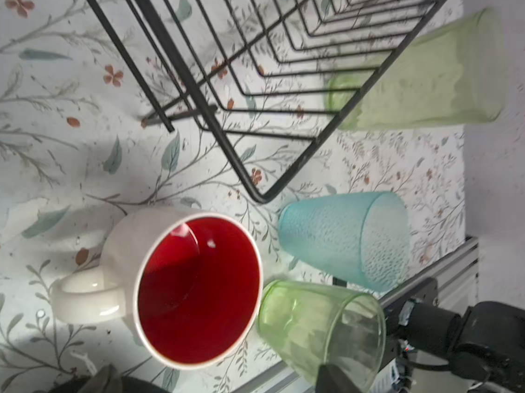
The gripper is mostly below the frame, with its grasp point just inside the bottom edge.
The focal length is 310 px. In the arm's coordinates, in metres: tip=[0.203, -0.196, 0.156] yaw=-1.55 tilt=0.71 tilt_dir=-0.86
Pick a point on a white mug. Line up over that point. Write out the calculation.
White mug: at (176, 278)
Going straight down, the gripper lands at: (139, 310)
Offset right in the image ≈ 0.056 m
Offset up in the image ≈ -0.009 m (measured in the arm's xy plane; from this camera angle, the point appears above the landing spot)
Image right, in the arm's axes = (cos(yaw), sin(yaw)) = (cos(-1.55), sin(-1.55)) = (0.021, -1.000)
Image up, in the arm's axes = (-sin(yaw), cos(yaw)) = (1.000, 0.021)
Move = offset right * image right + offset up * image up = 0.056 * (0.021, -1.000) + (-0.009) * (1.000, 0.021) = (-0.008, -0.056) m
Goal = tip + move = (0.203, -0.196) + (-0.008, -0.056) = (0.195, -0.252) m
Length of the move = sqrt((-0.008)^2 + (-0.056)^2) = 0.057 m
Lined up before the move (within 0.02 m)? 0.057 >= 0.02, so no
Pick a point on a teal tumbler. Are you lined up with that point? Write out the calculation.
Teal tumbler: at (346, 233)
Going straight down, the gripper lands at: (139, 310)
Offset right in the image ≈ 0.162 m
Offset up in the image ≈ 0.024 m
Image right, in the arm's axes = (cos(yaw), sin(yaw)) = (cos(-1.55), sin(-1.55)) = (0.021, -1.000)
Image up, in the arm's axes = (-sin(yaw), cos(yaw)) = (1.000, 0.021)
Move = offset right * image right + offset up * image up = 0.162 * (0.021, -1.000) + 0.024 * (1.000, 0.021) = (0.027, -0.161) m
Goal = tip + move = (0.203, -0.196) + (0.027, -0.161) = (0.230, -0.357) m
Length of the move = sqrt(0.027^2 + (-0.161)^2) = 0.163 m
Lined up (within 0.02 m)? 0.163 >= 0.02, so no
